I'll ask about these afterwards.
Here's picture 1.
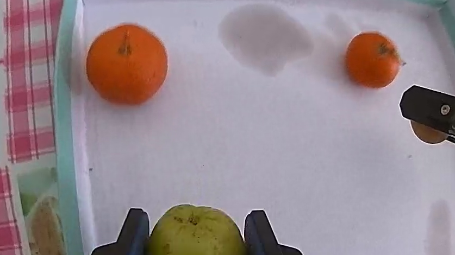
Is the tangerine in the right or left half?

left

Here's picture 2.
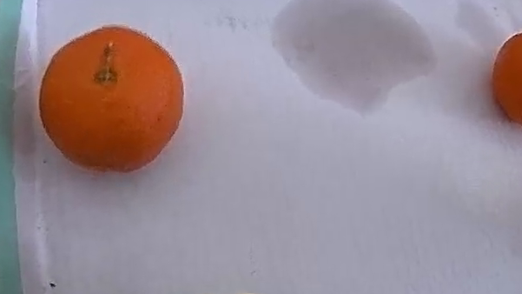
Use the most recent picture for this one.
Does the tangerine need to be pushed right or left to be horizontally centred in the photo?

right

